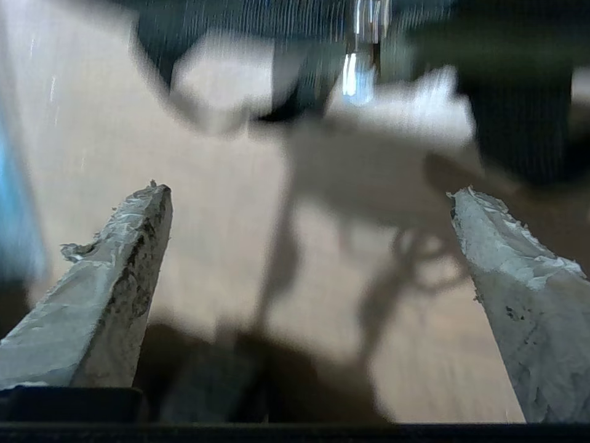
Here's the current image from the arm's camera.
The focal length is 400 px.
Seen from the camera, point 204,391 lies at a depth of 13 in.
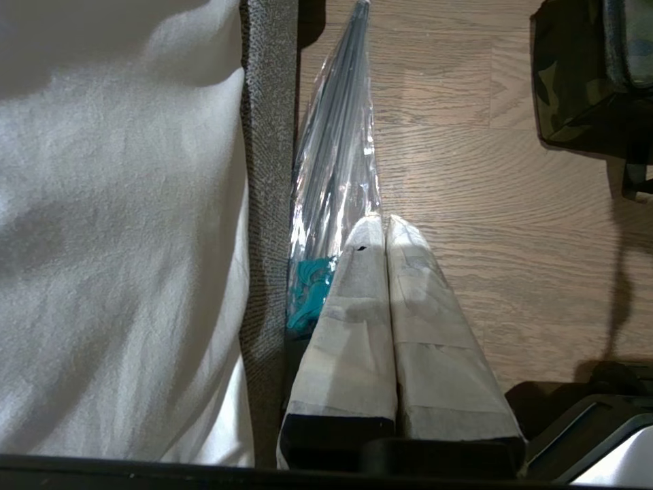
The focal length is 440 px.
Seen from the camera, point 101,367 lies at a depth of 5 in.
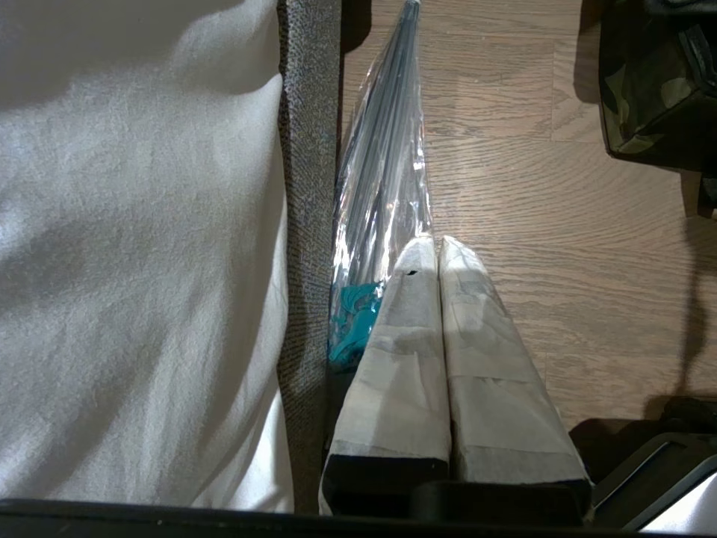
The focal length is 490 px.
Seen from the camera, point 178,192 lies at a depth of 6 in.
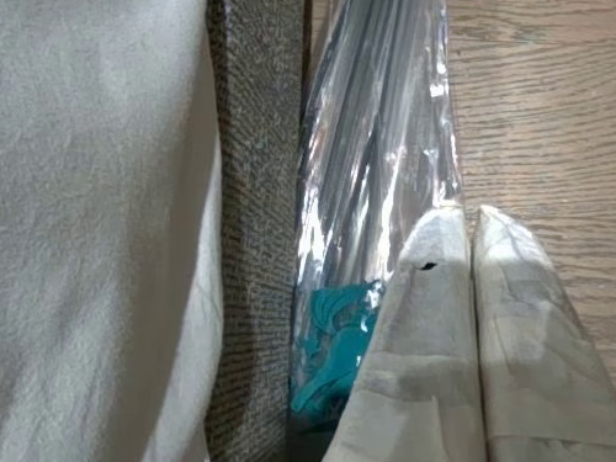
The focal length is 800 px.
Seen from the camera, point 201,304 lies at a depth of 10 in.
